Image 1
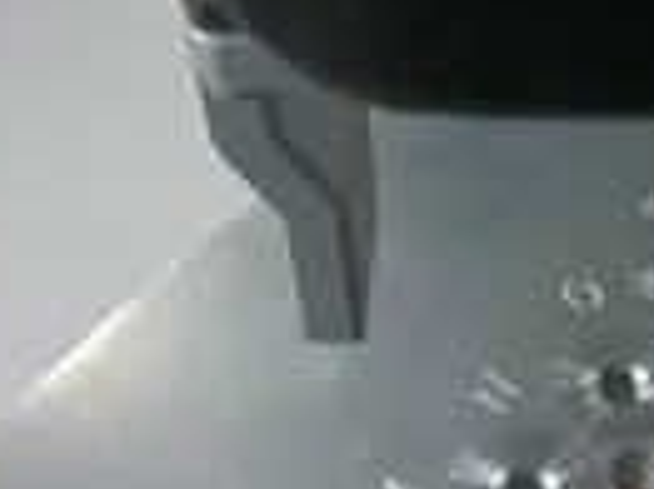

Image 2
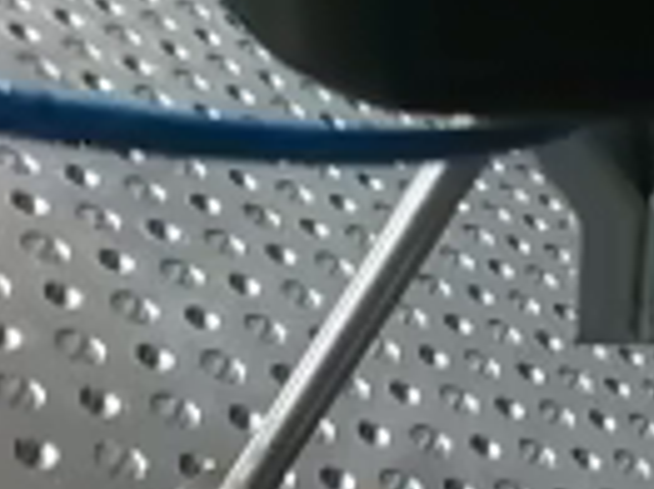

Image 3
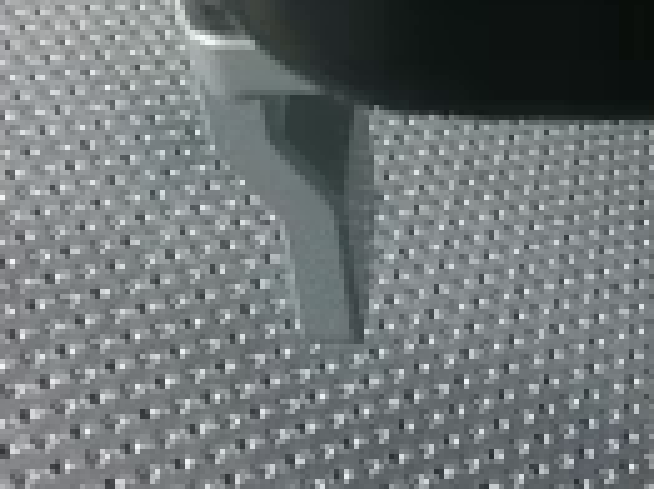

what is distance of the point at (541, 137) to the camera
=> About 859 millimeters.
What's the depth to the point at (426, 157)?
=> About 814 millimeters.
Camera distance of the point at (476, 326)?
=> About 708 millimeters.
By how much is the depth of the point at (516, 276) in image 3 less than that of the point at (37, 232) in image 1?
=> 374 millimeters.
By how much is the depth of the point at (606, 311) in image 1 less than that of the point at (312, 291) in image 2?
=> 126 millimeters.
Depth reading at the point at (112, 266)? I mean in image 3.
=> About 678 millimeters.
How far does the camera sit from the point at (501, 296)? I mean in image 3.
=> About 732 millimeters.
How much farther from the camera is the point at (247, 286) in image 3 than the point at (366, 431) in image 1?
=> 497 millimeters.
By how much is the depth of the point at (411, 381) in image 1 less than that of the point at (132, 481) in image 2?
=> 53 millimeters.
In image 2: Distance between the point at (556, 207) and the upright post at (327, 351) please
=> About 218 millimeters.
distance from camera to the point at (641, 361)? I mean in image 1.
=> About 195 millimeters.
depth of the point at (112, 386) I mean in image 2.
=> About 267 millimeters.
